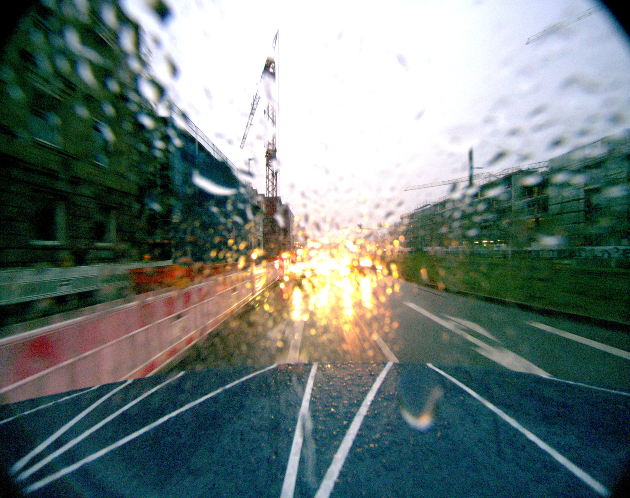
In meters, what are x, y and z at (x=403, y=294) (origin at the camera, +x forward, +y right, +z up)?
(8.09, 3.19, -1.58)

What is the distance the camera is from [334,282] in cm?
1151

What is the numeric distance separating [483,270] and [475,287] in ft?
38.4

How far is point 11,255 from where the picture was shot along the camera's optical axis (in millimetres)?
6865

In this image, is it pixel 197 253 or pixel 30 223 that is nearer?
pixel 30 223

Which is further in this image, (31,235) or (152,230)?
(152,230)

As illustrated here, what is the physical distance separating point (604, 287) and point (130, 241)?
73.7ft

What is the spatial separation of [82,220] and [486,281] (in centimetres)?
1817

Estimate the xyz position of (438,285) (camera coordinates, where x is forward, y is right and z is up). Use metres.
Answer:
(9.30, 5.15, -1.41)

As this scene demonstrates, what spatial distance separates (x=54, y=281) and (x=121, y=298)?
1962mm

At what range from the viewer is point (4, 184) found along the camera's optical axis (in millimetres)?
6711

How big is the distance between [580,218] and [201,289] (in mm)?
59970

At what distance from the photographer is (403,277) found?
38.0ft

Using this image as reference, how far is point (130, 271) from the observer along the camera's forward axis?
8795mm

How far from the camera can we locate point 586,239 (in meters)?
41.3

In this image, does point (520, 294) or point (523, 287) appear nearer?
point (520, 294)

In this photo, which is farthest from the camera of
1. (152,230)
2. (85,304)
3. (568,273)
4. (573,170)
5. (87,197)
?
(573,170)

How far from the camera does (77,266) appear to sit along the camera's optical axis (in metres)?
7.99

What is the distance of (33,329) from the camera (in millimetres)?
5101

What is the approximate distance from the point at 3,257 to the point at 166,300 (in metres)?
5.98

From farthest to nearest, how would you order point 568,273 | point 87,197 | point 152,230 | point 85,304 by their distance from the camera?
1. point 568,273
2. point 152,230
3. point 87,197
4. point 85,304

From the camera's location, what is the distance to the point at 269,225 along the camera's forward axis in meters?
23.5

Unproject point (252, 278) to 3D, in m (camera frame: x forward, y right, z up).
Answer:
(6.72, -1.94, -0.80)
